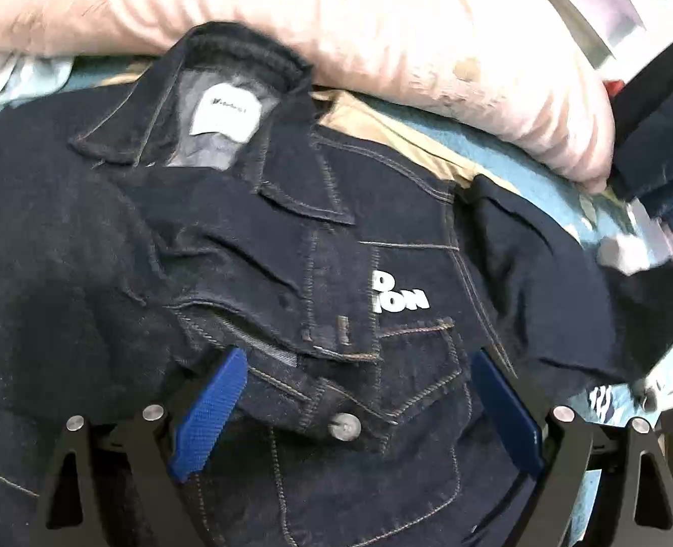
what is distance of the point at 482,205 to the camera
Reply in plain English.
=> Roughly 0.245 m from the viewpoint.
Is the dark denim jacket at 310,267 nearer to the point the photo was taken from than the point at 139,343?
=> no
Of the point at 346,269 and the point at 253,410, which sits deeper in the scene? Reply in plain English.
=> The farther one is the point at 346,269.
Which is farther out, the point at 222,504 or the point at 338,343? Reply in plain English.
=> The point at 338,343.
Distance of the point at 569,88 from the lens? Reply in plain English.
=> I'd estimate 0.267 m.
